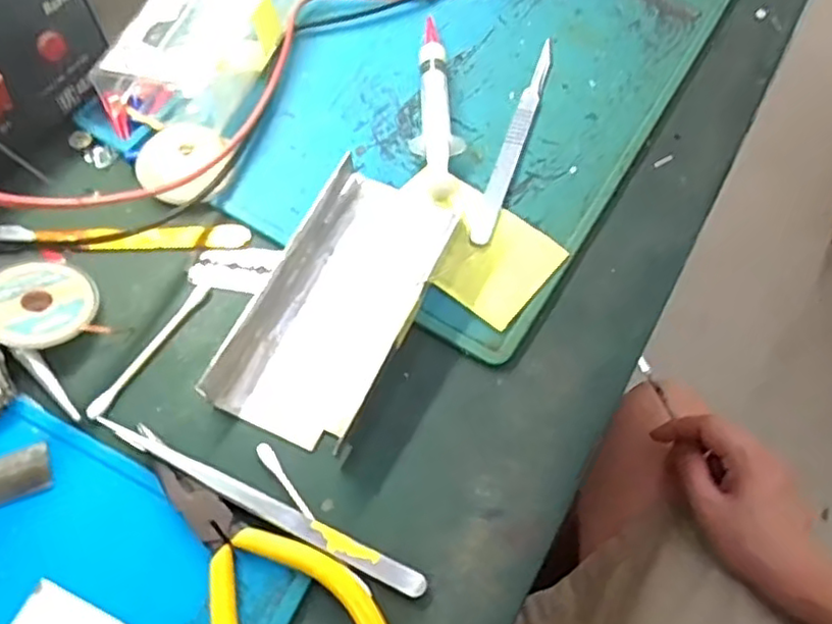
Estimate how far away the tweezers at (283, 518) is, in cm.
25.5
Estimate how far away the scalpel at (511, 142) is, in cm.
33.5
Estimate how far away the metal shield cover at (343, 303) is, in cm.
29.1
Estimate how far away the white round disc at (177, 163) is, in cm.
32.0
